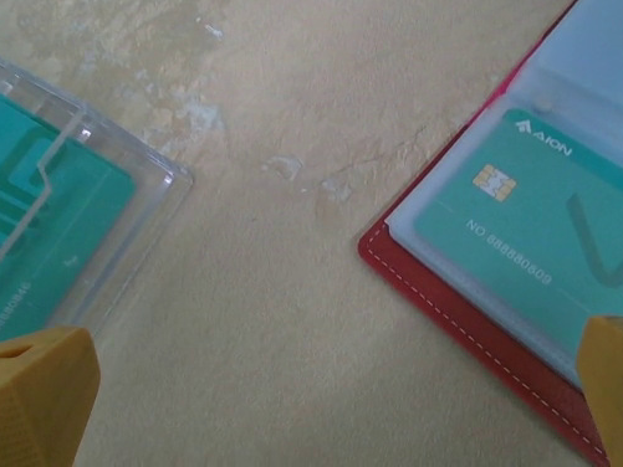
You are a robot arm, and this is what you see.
Operator: What left-right shift would put the TCP in line with the card at 552,237?
Options: left by 6.3 centimeters | right by 6.3 centimeters
Robot: right by 6.3 centimeters
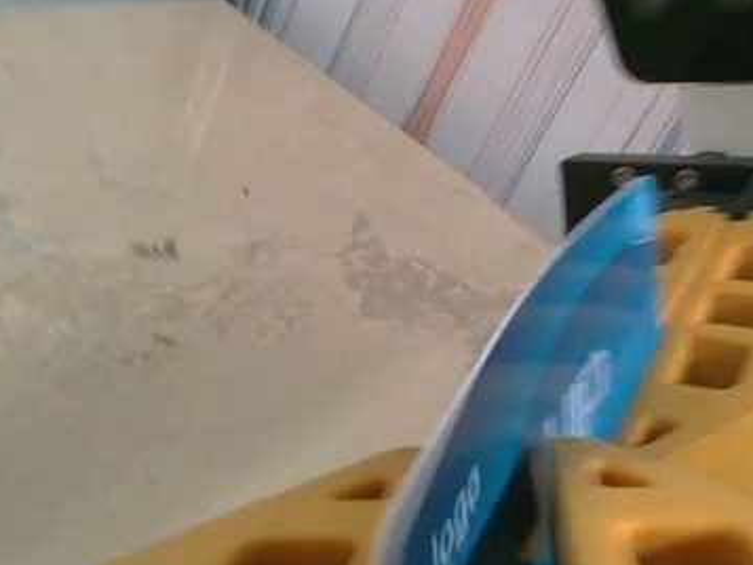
Operator: What left-right shift would put the TCP in line with the blue credit card at 564,365?
Robot: Right by 1.0 centimeters.
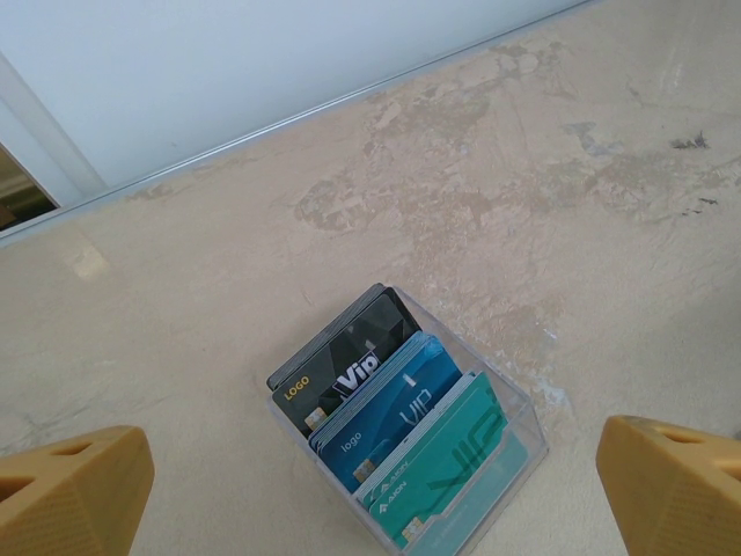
Operator: What left-right shift would put the TCP in line with the card holder at 454,532?
Options: right by 4.4 centimeters | left by 4.4 centimeters
Robot: right by 4.4 centimeters
